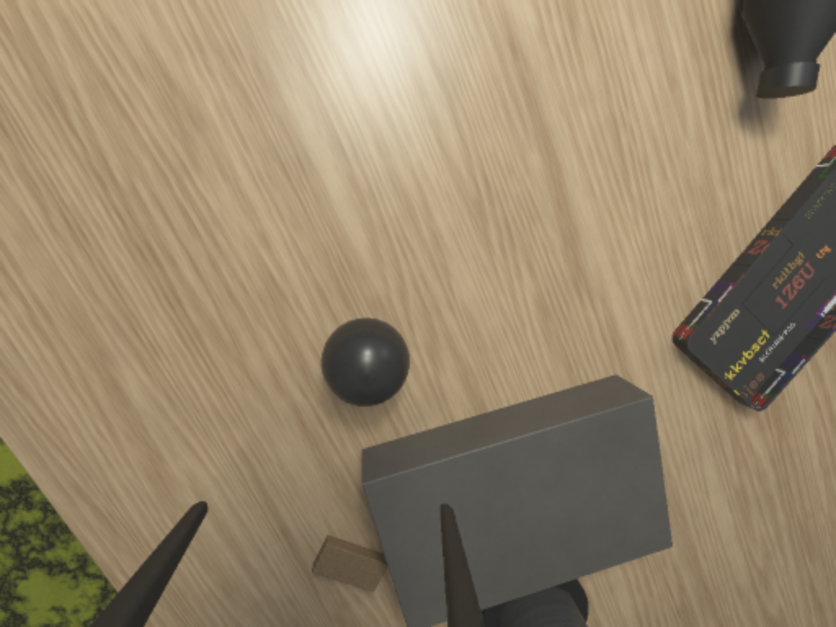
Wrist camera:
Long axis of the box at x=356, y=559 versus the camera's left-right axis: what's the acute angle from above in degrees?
27
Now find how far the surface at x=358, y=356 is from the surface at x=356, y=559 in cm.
17.7
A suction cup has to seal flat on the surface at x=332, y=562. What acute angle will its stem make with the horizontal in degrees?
90
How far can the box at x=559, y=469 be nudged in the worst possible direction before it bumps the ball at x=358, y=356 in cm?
4.5
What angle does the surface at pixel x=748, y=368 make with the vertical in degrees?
90
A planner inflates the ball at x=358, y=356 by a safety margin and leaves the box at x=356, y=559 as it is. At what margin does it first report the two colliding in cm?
12.1
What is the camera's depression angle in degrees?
76
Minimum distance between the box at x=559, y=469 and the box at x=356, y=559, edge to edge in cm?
0.4
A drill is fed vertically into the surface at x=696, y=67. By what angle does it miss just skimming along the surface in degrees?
90
